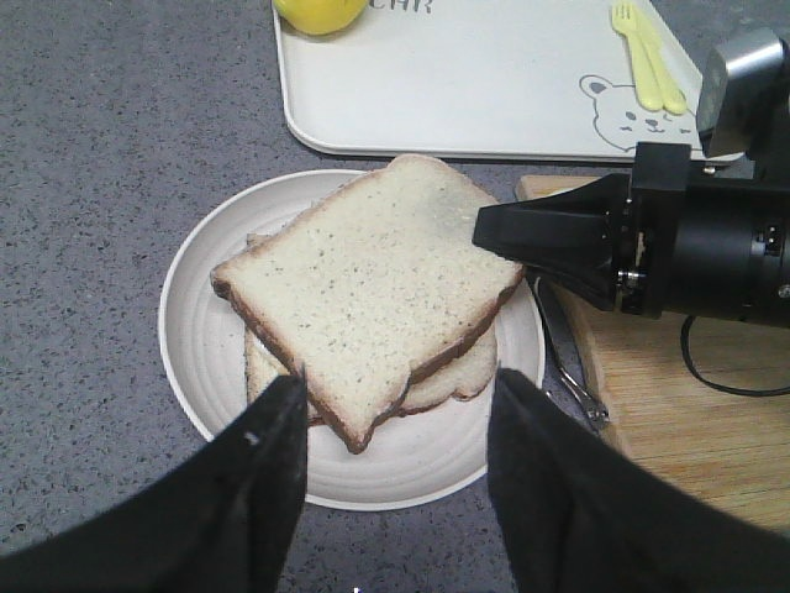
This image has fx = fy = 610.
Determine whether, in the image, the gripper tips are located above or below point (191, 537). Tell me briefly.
In the image, the gripper tips are above point (191, 537).
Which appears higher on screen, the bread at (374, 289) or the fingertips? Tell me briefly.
The bread at (374, 289) is higher in the image.
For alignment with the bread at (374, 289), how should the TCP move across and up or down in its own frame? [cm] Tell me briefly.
Shift 0.8 centimetres to the left and 4.2 centimetres down.
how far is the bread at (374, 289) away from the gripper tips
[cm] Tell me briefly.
It's 18.7 centimetres.
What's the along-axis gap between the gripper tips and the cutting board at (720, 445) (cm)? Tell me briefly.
The cutting board at (720, 445) is 17.2 centimetres ahead.
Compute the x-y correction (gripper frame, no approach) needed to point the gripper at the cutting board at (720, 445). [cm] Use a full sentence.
Move the gripper 17.4 centimetres to the right and 12.8 centimetres down.
